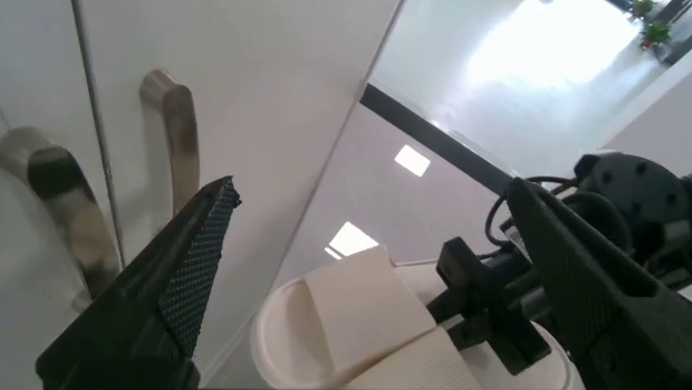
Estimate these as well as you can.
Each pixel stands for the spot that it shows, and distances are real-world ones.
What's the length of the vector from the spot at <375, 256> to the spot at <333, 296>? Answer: 4.9 centimetres
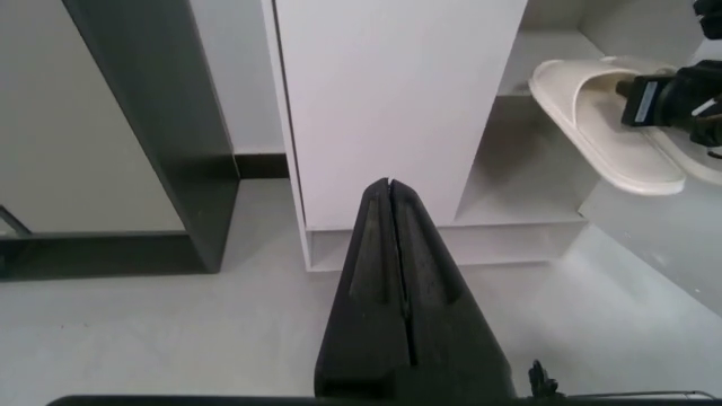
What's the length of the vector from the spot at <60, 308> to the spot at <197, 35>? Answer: 43.5 centimetres
